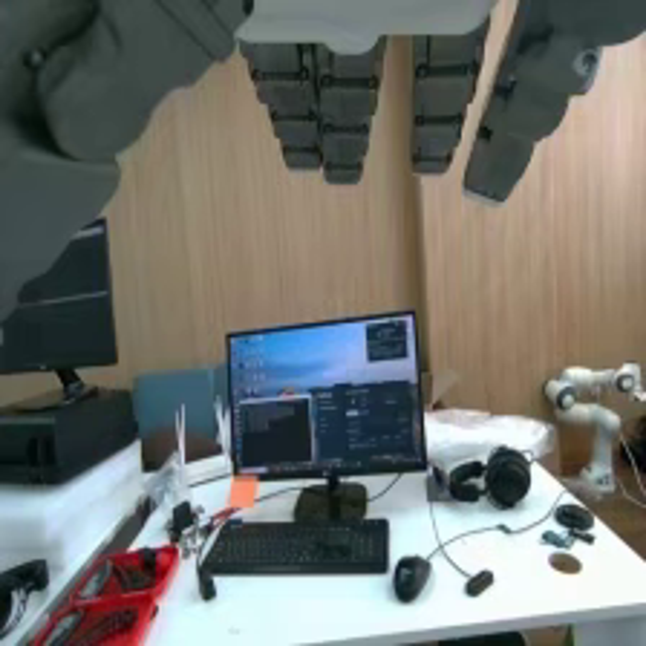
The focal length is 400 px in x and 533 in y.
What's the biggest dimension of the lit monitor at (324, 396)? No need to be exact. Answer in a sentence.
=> The estimated length of the lit monitor at (324, 396) is 21 in.
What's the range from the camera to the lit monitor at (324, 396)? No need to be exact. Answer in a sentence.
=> The image puts the lit monitor at (324, 396) at a depth of 42 in.
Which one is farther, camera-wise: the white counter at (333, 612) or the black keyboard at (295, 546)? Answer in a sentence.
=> Of the white counter at (333, 612) and the black keyboard at (295, 546), the one with the larger depth is the black keyboard.
